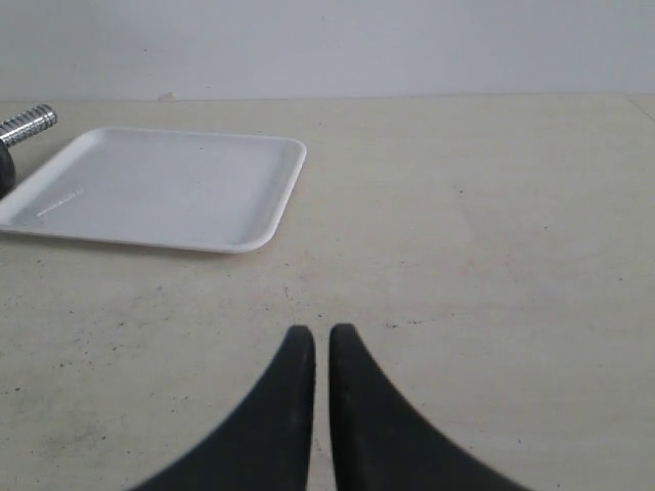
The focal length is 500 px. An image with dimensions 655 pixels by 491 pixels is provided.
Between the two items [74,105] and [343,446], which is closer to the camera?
[343,446]

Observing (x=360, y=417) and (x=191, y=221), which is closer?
(x=360, y=417)

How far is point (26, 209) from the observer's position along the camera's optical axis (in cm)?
47.0

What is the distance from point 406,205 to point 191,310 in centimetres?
21.5

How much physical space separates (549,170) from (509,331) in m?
0.233

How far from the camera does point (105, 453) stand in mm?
277

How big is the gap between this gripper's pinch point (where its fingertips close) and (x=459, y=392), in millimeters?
212

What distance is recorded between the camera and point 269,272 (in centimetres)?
39.3

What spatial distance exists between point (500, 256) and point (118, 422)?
295 mm

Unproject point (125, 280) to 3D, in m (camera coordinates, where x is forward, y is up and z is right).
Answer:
(0.390, -0.044, -0.154)

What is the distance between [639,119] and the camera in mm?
598

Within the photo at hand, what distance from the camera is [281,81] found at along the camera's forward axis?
652 millimetres

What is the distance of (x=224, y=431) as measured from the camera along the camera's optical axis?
7.4 centimetres

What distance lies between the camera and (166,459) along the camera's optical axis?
274 mm

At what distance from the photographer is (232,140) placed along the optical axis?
0.567 m

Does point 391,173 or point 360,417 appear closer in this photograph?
point 360,417

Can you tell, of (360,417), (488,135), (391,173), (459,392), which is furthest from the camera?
(488,135)

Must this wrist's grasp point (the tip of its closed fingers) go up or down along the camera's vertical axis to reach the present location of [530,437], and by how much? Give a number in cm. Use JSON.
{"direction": "down", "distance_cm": 8.6}

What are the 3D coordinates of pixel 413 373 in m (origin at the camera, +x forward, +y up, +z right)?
(0.315, -0.093, 0.055)

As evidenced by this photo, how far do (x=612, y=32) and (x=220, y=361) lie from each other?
0.590 m

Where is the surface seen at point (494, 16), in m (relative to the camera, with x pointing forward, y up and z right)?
(0.599, 0.244, 0.199)

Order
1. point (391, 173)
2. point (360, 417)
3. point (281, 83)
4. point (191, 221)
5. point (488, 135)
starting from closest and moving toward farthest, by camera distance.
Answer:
point (360, 417), point (191, 221), point (391, 173), point (488, 135), point (281, 83)

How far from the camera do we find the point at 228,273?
393 mm

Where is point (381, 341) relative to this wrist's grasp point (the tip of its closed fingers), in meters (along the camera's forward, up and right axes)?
(0.215, -0.046, 0.038)

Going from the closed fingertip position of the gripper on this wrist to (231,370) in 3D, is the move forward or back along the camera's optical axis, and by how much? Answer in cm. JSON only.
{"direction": "forward", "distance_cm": 19.9}

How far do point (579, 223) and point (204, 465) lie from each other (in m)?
0.440

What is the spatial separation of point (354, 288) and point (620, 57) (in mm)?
493
